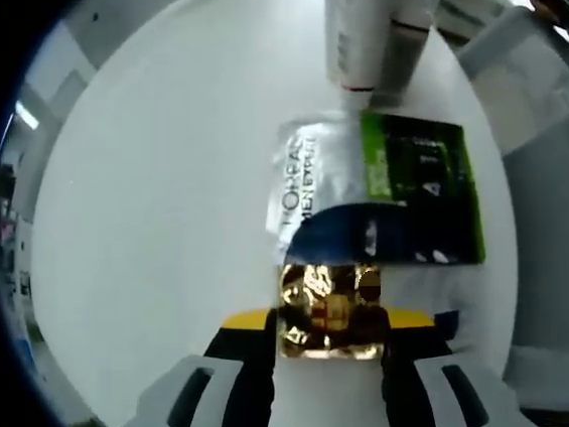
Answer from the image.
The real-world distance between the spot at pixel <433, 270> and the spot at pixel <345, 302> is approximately 62 millimeters.
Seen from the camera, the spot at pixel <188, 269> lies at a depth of 145 millimeters.
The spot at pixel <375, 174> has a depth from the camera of 133 millimeters.
